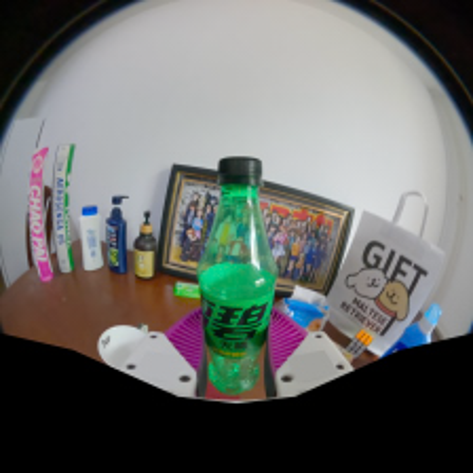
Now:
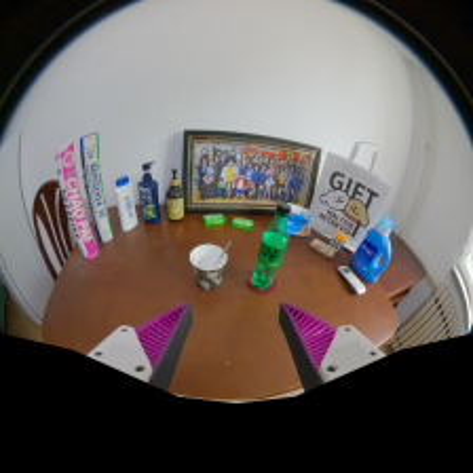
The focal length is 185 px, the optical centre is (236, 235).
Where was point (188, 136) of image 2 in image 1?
[177, 173]
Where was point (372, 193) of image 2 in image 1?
[420, 270]
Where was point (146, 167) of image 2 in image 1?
[116, 201]
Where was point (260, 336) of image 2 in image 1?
out of view
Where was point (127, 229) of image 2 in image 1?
[89, 268]
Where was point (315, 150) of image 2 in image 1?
[346, 212]
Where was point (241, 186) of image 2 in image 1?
[237, 253]
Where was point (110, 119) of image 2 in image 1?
[108, 138]
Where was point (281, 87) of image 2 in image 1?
[306, 123]
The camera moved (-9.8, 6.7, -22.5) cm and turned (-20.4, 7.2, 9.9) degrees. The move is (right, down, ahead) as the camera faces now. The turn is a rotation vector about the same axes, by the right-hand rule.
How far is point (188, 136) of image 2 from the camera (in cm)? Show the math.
Match in image 1: (177, 173)
Lens distortion: too large to triangulate
Depth by eye ≈ 62.2 cm
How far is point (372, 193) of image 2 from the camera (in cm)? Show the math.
Match in image 1: (420, 270)
Lens distortion: too large to triangulate
Depth by eye ≈ 54.5 cm
